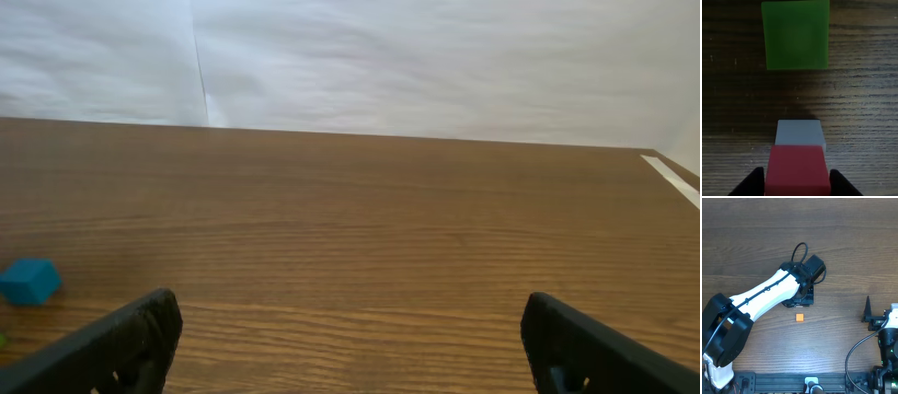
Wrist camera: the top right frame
### How far does the arm still need to advance before the fingertips are even with the pale cube seen at (799, 132) in millimetres? Number only.
20

### In the wrist view, how should the gripper be shifted to sit in line with the pale cube seen at (799, 132) in millimetres? Number only. Count left and up as positive.
(-1, 15)

